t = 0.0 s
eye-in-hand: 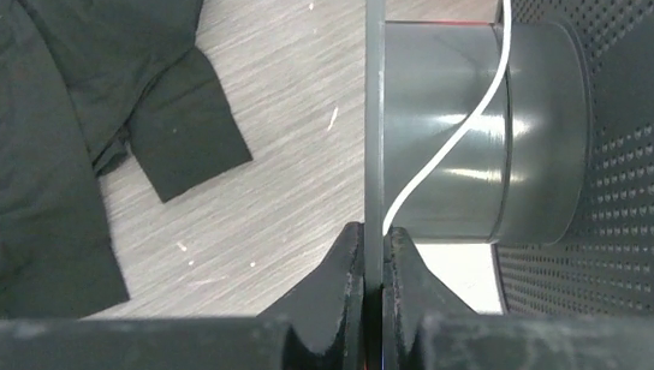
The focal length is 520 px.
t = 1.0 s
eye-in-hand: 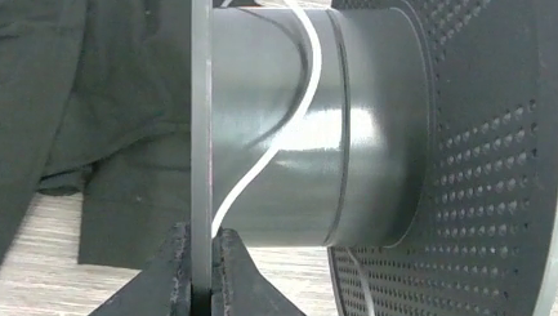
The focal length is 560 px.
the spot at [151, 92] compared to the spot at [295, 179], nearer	spot at [295, 179]
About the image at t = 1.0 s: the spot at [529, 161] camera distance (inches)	4.4
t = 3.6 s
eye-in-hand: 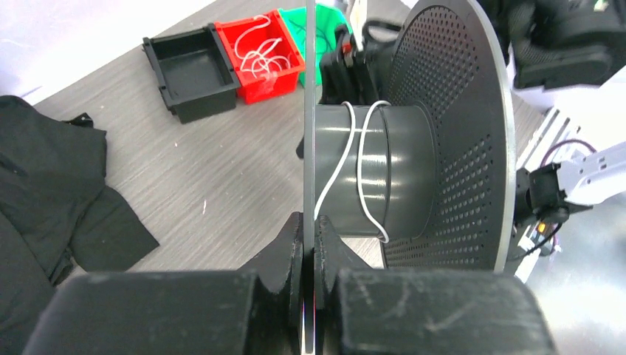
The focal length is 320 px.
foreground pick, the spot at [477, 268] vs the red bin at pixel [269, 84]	spot at [477, 268]
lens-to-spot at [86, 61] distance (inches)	22.8
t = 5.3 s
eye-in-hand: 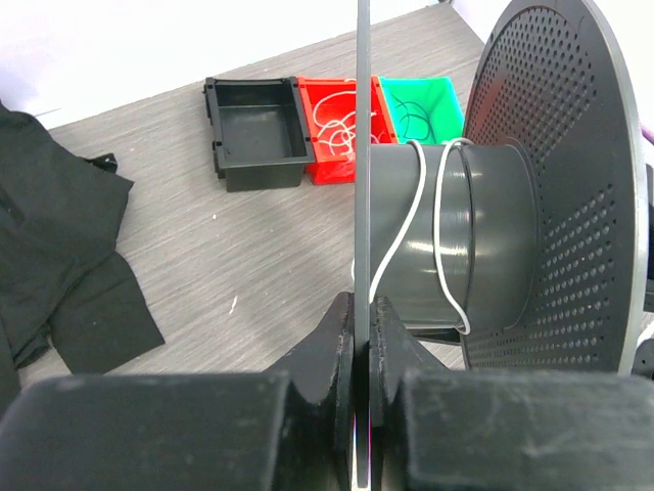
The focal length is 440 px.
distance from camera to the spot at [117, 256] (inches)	21.6
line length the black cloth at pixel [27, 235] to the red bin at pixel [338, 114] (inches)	17.4
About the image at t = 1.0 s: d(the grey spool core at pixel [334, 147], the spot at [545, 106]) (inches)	2.4
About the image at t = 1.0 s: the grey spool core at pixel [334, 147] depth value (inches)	6.2
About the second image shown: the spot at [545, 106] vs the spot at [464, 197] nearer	spot at [545, 106]
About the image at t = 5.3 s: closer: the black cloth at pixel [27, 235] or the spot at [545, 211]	spot at [545, 211]
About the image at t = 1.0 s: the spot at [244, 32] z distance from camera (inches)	6.2
